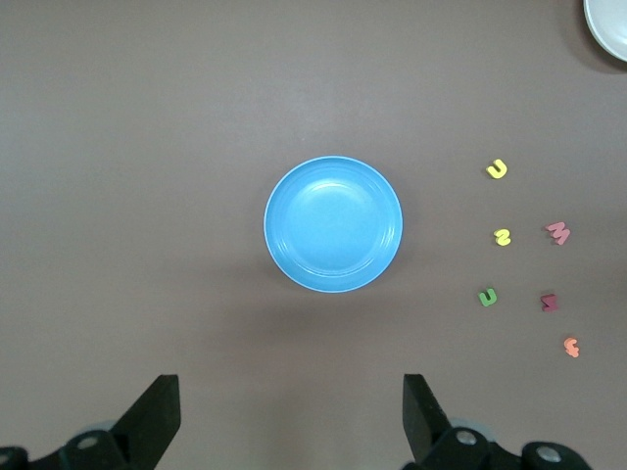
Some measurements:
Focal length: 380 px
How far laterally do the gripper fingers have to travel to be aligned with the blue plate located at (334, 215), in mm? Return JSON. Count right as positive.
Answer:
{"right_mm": 36}
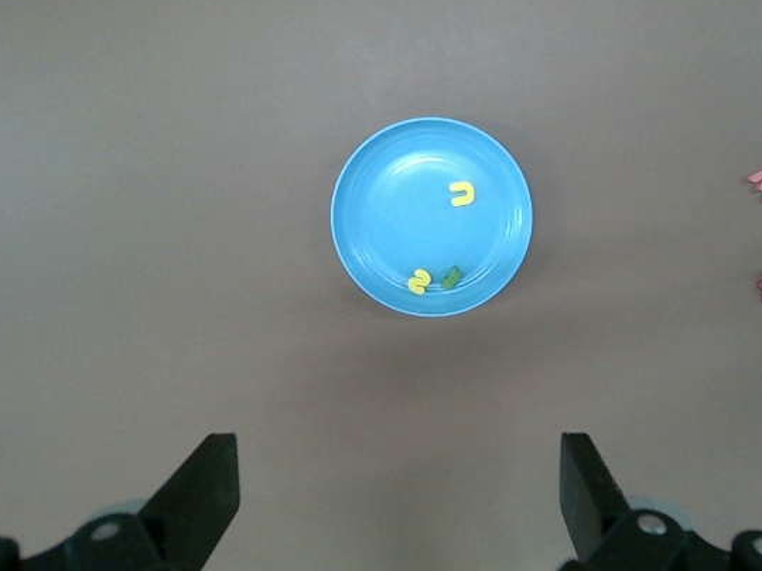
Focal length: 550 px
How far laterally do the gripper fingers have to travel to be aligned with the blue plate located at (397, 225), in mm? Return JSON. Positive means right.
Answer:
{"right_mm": -29}
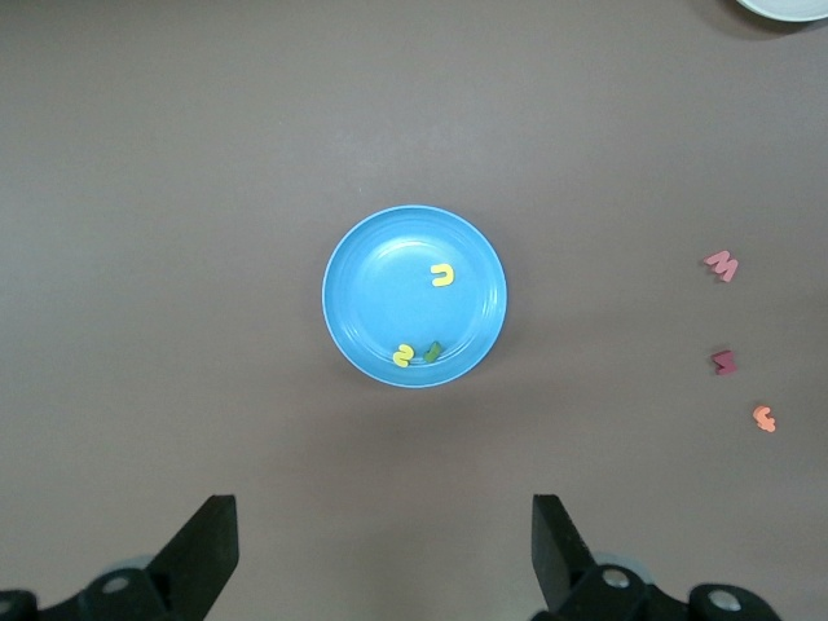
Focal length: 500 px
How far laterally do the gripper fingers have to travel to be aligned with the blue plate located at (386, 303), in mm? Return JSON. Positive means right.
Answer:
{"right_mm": -26}
